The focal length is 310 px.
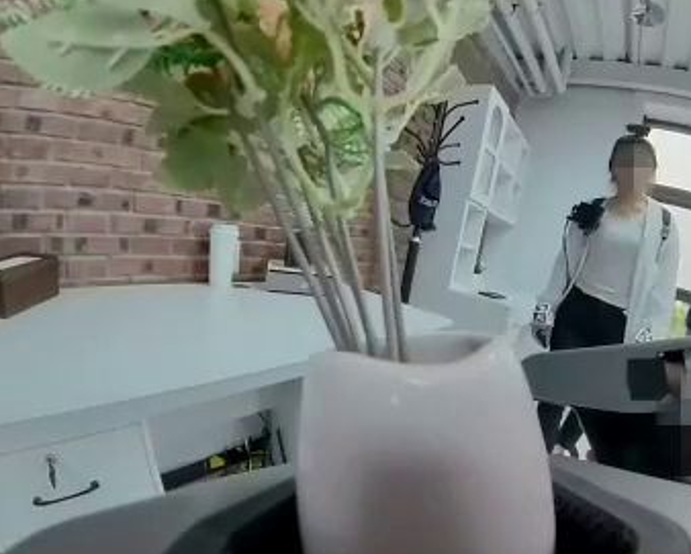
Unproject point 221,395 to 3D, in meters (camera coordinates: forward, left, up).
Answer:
(0.495, 0.212, -0.190)

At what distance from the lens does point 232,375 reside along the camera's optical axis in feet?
1.596

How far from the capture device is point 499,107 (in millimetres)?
1538

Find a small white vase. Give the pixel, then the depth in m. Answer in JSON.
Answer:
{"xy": [424, 510], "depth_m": 0.057}

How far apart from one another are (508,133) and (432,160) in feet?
2.881

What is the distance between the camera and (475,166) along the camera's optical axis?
4.913 ft

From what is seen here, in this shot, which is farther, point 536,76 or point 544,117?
point 544,117

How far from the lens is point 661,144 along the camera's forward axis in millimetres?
1704

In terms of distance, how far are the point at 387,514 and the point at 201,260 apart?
1080 millimetres

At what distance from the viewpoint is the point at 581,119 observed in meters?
2.006

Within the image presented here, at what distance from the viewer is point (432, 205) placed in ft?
4.365

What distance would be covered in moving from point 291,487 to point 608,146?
300.2 centimetres

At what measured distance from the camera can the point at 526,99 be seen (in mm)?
2312

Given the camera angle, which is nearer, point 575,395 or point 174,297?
point 575,395

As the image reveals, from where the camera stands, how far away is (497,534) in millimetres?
52

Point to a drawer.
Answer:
[54, 481]

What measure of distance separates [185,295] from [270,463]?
0.757 m

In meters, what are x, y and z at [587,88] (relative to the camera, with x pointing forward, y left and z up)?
(1.952, -1.950, 1.727)

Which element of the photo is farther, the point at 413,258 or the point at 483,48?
the point at 483,48
